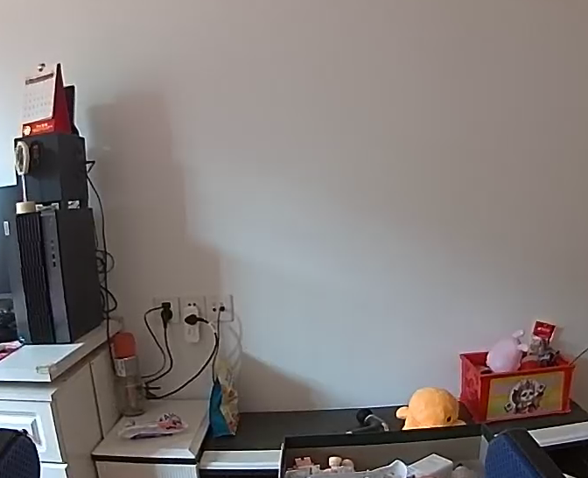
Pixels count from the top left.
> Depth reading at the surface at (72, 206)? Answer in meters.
Estimated at 1.50 meters.
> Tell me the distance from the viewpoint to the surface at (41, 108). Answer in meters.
It's 1.42 meters away.
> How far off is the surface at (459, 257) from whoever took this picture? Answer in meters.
The camera is 1.69 meters from the surface at (459, 257).
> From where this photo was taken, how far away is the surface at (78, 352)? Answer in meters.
The depth is 1.33 meters.
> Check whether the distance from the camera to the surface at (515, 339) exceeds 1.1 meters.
yep
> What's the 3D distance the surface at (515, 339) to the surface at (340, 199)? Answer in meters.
It's about 0.71 meters.
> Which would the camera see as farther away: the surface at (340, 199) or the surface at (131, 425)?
The surface at (340, 199) sits farther back.
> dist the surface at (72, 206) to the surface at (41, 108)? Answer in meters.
That's roughly 0.31 meters.
